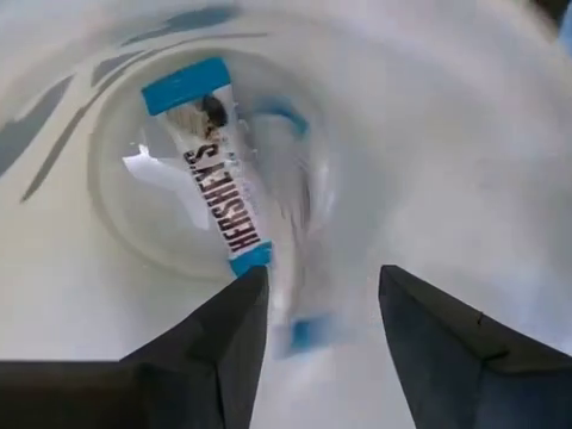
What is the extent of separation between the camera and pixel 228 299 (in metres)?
0.08

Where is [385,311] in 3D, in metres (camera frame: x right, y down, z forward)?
(0.026, 0.025, 0.099)

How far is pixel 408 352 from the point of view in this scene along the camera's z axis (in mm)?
86

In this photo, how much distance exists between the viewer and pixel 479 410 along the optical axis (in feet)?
0.20

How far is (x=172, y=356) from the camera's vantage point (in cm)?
5.8

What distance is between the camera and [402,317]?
0.09 metres

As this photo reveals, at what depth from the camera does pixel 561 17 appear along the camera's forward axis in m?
0.18

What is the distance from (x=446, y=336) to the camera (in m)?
0.07

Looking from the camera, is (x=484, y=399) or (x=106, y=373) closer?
(x=106, y=373)

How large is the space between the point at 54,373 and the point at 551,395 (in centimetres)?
5.4

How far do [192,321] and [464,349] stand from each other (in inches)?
1.88

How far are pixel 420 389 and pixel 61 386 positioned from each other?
0.229ft

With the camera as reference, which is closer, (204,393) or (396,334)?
(204,393)

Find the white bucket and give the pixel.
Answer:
(18, 299)

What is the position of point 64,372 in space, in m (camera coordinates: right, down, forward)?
(-0.020, 0.014, 0.035)

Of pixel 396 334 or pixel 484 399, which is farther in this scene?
pixel 396 334

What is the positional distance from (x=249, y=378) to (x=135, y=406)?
4.8 centimetres

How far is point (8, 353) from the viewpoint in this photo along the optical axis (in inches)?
6.50
